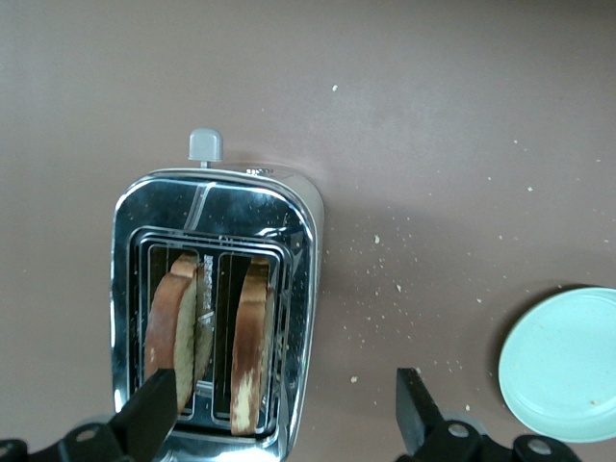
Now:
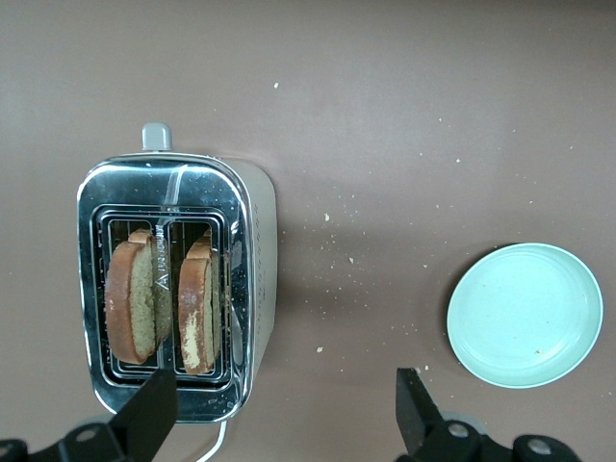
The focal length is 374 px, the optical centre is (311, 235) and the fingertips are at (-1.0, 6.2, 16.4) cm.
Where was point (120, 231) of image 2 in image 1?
[158, 253]
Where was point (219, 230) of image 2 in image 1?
[279, 266]
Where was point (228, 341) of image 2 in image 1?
[276, 390]
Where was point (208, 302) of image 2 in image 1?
[263, 354]
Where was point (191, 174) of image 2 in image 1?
[252, 200]
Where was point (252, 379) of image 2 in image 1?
[298, 431]
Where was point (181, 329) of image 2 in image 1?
[233, 389]
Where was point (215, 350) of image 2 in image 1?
[261, 401]
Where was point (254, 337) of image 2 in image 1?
[304, 385]
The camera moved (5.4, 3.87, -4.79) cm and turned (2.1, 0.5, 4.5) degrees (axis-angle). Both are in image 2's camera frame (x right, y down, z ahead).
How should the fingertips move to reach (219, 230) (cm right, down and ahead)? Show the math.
Same point in image 1: (279, 266)
Lens distortion: small
Without the rotation = (279, 266) rotated by (-2.1, -0.5, -4.5) degrees = (279, 282)
Disparity in x = 279 - 219 = 60 px
Pixels from centre = 279 - 311 = -32 px
Depth = (focal length * move right - pixels from centre * move ahead) / disparity = (374 * 5.4 - (-32) * (-4.79)) / 60 = (2019.6 - 153.28) / 60 = 1866.32 / 60 = 31.1 cm
Right of the camera = (x - centre x) * depth / focal length = (219 - 311) * 31.1 / 374 = -7.7 cm
Down from the camera = (y - centre y) * depth / focal length = (230 - 235) * 31.1 / 374 = -0.4 cm
Offset = (right, down, depth) - fingertips = (-7.7, -0.4, 31.1) - (-1.0, 6.2, 16.4) = (-6.7, -6.6, 14.7) cm
If I closed now, would that point be between the fingertips? no
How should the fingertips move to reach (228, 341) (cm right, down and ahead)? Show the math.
Same point in image 1: (276, 390)
Lens distortion: small
Without the rotation = (276, 390) rotated by (-2.1, -0.5, -4.5) degrees = (285, 409)
Disparity in y = 409 - 341 = 68 px
Pixels from centre = 409 - 235 = 174 px
Depth = (focal length * move down - pixels from centre * move ahead) / disparity = (374 * 3.87 - 174 * (-4.79)) / 68 = (1447.38 - (-833.46)) / 68 = 2280.84 / 68 = 33.5 cm
Right of the camera = (x - centre x) * depth / focal length = (228 - 311) * 33.5 / 374 = -7.4 cm
Down from the camera = (y - centre y) * depth / focal length = (341 - 235) * 33.5 / 374 = 9.5 cm
Offset = (right, down, depth) - fingertips = (-7.4, 9.5, 33.5) - (-1.0, 6.2, 16.4) = (-6.4, 3.3, 17.1) cm
If I closed now, would that point be between the fingertips? no
